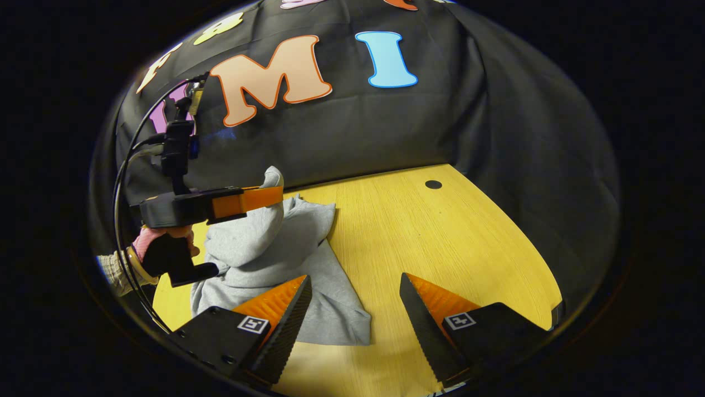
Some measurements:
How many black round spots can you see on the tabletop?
There is one black round spot on the tabletop.
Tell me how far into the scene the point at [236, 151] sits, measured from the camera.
20.6 inches.
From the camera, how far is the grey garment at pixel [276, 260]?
13.5 inches.
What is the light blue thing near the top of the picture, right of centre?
It is a cut-out of the letter I.
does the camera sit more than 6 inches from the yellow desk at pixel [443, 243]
Yes.
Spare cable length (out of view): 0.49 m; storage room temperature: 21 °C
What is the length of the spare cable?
0.49 m
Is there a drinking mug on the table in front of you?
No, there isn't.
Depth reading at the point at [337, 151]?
22.9 inches.
